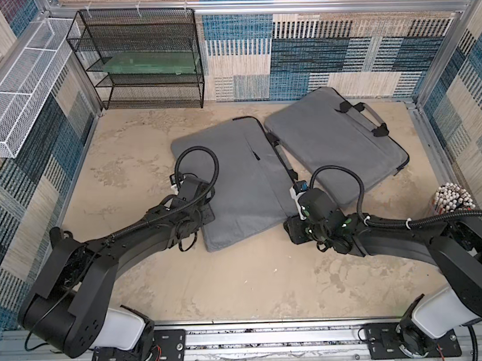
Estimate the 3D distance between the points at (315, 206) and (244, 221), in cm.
25.6
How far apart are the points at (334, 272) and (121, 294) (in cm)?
53.4
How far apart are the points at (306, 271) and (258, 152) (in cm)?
36.2
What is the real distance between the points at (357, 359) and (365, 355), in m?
0.025
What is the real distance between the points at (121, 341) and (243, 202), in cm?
44.1
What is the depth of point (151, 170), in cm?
105.8
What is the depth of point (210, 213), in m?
0.836
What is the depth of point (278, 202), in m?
0.939
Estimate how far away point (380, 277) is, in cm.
85.2
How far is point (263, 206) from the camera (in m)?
0.928
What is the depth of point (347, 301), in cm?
81.6
